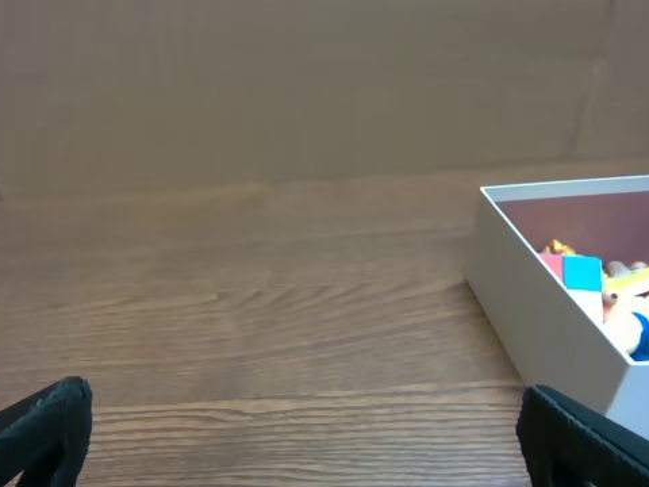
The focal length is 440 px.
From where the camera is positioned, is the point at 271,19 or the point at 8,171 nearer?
the point at 271,19

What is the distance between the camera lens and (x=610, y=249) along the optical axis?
0.40m

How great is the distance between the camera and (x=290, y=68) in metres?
0.54

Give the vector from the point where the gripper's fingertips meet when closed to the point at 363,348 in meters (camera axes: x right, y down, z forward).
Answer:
(0.034, 0.047, 0.245)

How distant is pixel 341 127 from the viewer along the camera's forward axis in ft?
1.91

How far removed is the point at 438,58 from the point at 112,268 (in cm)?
45.1

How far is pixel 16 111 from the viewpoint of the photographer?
0.54m

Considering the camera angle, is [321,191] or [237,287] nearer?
[237,287]

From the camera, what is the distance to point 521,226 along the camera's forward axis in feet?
1.25

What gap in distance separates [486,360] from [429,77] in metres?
0.37

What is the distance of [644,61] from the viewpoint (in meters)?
0.56

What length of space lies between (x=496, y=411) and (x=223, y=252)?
0.981 ft

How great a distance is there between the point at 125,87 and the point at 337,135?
275 mm

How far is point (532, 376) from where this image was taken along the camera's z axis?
0.29m

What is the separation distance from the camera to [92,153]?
57.9 cm

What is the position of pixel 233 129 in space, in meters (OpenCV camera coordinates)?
(-0.121, -0.150, 0.574)

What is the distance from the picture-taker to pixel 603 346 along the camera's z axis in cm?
21.7

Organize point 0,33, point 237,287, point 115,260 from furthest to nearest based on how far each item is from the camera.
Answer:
point 0,33
point 115,260
point 237,287

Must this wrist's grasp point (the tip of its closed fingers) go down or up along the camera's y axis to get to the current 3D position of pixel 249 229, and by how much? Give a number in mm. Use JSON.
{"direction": "up", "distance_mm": 50}

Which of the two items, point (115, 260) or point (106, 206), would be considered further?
point (106, 206)

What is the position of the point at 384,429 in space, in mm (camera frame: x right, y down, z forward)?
(38, 118, 280)

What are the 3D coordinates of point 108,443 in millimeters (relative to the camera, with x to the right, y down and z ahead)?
(-139, 129, 275)

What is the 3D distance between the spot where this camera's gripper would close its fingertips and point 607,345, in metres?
0.18

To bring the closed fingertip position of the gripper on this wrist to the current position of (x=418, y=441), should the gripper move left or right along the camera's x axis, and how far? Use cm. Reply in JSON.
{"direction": "right", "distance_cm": 6.2}

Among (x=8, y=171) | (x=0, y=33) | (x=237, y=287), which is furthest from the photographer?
(x=8, y=171)

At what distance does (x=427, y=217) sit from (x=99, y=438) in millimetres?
384

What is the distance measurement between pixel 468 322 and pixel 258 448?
0.19 m
